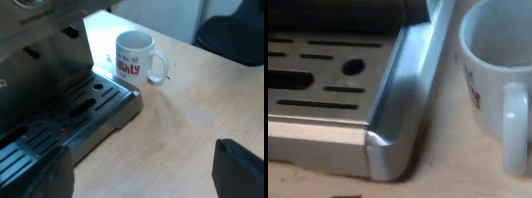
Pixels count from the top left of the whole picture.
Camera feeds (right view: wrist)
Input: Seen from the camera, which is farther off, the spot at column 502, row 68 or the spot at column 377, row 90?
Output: spot at column 377, row 90
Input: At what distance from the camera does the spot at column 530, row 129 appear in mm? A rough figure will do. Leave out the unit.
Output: 365
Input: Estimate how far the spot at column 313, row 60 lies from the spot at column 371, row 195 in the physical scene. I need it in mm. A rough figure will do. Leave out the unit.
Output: 120
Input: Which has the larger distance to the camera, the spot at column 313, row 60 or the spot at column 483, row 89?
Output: spot at column 313, row 60
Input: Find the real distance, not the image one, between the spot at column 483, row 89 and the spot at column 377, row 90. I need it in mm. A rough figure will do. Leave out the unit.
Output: 83
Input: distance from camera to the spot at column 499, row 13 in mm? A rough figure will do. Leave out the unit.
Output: 370
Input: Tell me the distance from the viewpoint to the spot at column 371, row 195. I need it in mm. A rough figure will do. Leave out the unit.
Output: 387
